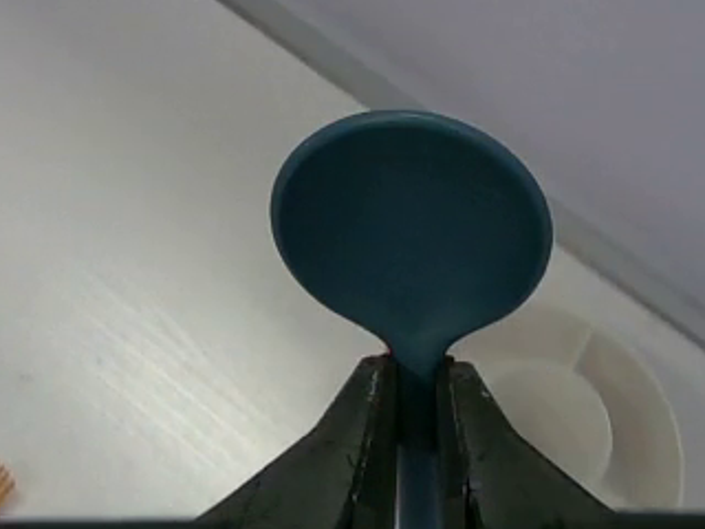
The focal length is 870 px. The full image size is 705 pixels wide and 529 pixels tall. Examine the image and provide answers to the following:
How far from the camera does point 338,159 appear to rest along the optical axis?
12.6cm

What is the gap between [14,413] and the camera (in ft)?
1.545

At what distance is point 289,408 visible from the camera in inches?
19.07

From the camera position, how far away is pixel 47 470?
0.459 metres

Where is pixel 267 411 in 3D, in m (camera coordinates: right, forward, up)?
(-0.046, 0.483, -0.080)

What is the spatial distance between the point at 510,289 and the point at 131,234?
1.397 feet

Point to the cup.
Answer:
[611, 419]

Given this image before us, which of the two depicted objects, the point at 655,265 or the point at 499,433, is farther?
the point at 655,265

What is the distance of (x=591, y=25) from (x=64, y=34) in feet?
1.143

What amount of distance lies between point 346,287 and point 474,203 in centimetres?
2.3

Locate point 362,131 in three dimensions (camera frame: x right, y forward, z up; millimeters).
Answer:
(2, 125, 19)

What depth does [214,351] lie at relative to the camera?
0.497 m

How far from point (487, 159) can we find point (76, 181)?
0.457 m

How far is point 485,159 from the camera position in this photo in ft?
0.413

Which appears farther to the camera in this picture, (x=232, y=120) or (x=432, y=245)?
(x=232, y=120)

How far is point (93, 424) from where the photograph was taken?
47.2 cm

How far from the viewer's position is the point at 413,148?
12.6 centimetres

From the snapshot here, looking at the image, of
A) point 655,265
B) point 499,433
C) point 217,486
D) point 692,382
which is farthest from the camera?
point 655,265
